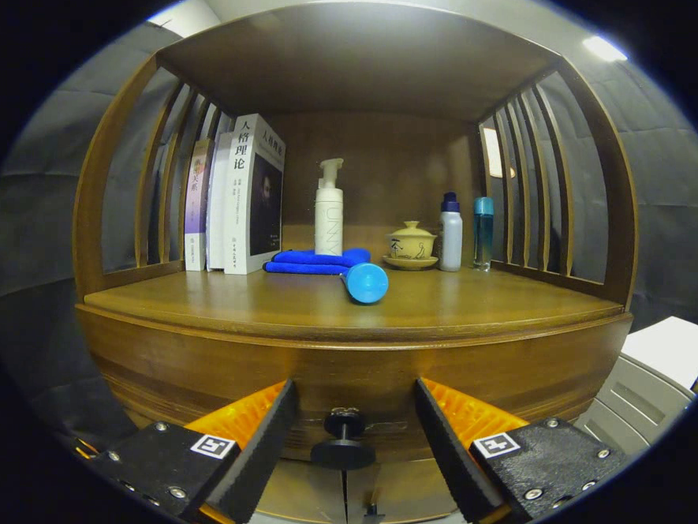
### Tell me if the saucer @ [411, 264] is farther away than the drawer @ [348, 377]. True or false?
true

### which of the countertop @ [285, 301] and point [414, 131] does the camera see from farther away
point [414, 131]

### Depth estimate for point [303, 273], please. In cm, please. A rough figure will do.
~35 centimetres

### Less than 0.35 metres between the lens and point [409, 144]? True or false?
false

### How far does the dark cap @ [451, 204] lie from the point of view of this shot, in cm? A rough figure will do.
~38 centimetres

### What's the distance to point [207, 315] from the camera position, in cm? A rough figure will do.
~16 centimetres

